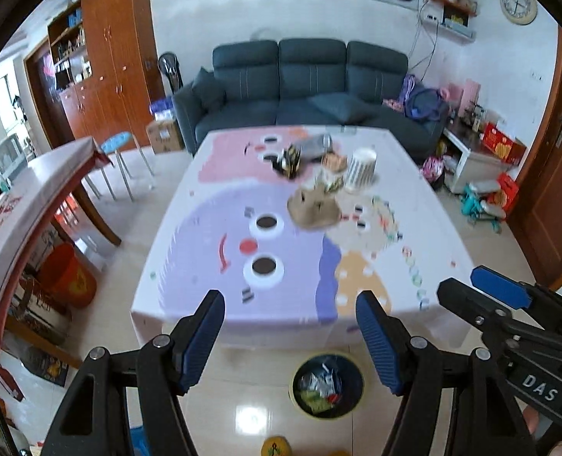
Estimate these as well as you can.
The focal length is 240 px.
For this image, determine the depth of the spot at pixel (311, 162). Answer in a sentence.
From the viewpoint of this photo, the spot at pixel (311, 162) is 59.1 centimetres away.
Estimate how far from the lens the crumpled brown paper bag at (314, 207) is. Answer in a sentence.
The depth of the crumpled brown paper bag at (314, 207) is 42.3 centimetres.
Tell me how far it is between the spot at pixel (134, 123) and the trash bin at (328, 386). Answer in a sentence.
The trash bin at (328, 386) lies at a distance from the spot at pixel (134, 123) of about 266.7 centimetres.
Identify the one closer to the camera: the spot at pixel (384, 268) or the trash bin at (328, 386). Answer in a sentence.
Between the spot at pixel (384, 268) and the trash bin at (328, 386), the one closer to the camera is the spot at pixel (384, 268).
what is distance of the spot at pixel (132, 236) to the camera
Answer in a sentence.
Along the camera's viewing axis, the spot at pixel (132, 236) is 132.0 centimetres out.
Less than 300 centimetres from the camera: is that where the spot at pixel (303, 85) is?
yep
